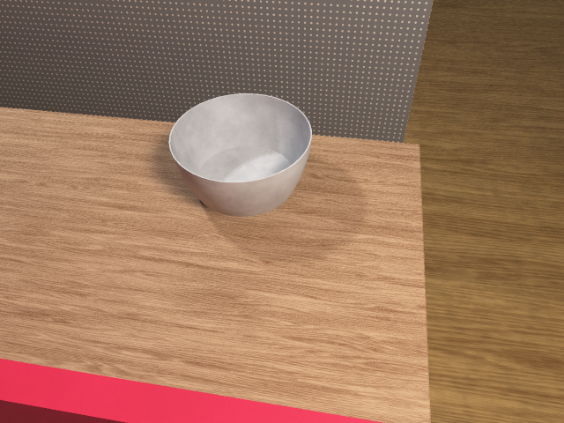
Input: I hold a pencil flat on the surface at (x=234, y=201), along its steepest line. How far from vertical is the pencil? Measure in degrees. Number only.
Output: 14
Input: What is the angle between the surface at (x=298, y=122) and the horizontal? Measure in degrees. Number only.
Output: 82
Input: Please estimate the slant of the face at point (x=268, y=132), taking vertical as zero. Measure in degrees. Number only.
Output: 18
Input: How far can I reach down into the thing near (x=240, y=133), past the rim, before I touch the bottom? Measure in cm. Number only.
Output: 11.1
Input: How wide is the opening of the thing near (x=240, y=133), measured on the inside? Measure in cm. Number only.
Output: 25.5
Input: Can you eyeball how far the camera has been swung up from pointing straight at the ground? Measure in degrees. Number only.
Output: 43
